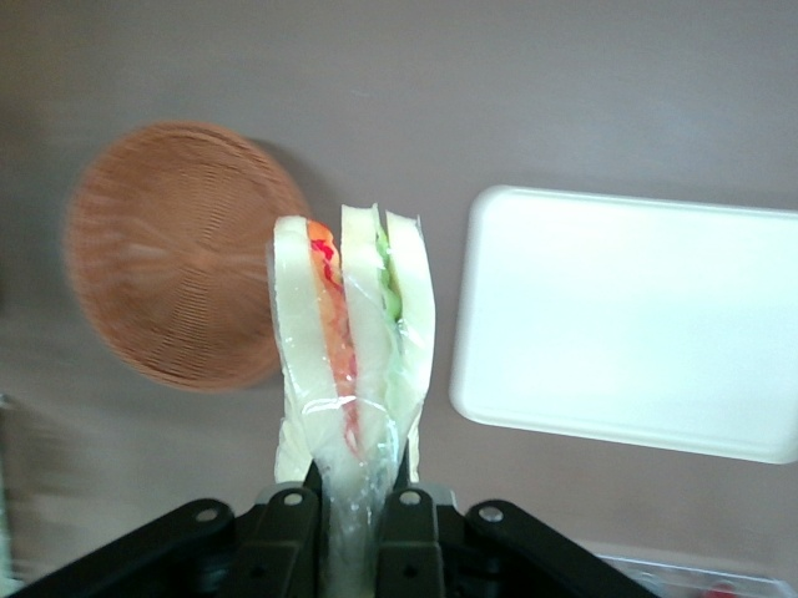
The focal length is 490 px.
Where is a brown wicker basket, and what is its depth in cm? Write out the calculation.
Location: (178, 204)
Edge pixels: (155, 379), (206, 123)
Span in the image = √((206 − 155)² + (379 − 123)²) = 261 px
Real span ≈ 29.3 cm
Distance from the camera = focal length × real span / span in the image = 490 × 29.3 / 261 = 55.0 cm
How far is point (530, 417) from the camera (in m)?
0.556
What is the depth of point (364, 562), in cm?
11.8
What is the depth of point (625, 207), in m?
0.497
